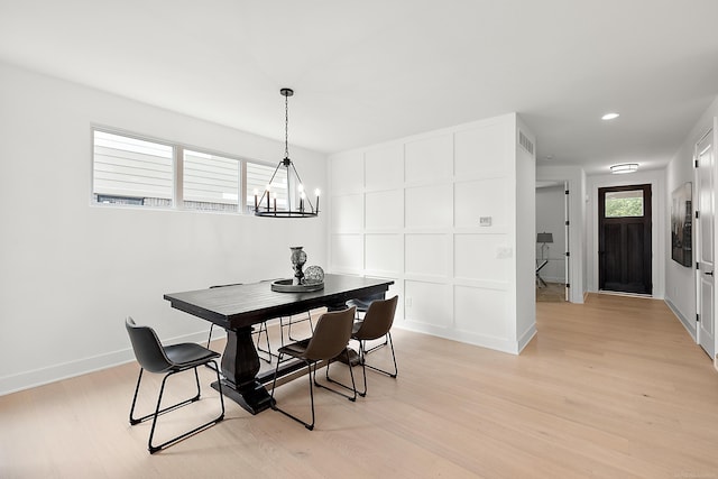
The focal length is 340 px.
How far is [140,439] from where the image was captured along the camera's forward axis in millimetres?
2197

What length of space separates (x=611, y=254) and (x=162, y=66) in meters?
8.76

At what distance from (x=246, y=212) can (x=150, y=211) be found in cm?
120

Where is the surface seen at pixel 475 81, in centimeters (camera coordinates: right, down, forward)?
(103, -141, 300)

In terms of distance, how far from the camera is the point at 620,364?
11.4 ft

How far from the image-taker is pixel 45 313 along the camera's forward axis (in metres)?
2.99

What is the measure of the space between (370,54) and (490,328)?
3.16 meters

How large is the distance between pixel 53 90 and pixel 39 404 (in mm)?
2662

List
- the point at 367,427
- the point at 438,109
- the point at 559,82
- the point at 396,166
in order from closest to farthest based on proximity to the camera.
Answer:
1. the point at 367,427
2. the point at 559,82
3. the point at 438,109
4. the point at 396,166

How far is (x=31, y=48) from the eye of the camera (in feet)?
8.32

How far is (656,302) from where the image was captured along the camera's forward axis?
21.0 feet

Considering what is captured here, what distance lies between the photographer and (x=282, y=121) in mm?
4086

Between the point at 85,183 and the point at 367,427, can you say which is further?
the point at 85,183

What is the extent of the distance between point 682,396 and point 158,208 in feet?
17.2

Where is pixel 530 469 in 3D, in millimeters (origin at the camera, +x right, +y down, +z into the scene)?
(972, 1306, 1916)

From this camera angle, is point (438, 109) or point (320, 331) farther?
point (438, 109)

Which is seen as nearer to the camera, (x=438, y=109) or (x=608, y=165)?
(x=438, y=109)

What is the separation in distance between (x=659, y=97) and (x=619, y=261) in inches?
207

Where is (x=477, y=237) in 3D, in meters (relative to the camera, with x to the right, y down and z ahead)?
(1.42, -0.03, 4.04)

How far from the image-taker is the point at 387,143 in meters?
4.91

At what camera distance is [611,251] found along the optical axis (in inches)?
293

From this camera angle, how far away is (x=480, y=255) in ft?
13.2

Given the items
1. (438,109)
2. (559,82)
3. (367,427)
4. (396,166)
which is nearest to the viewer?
(367,427)
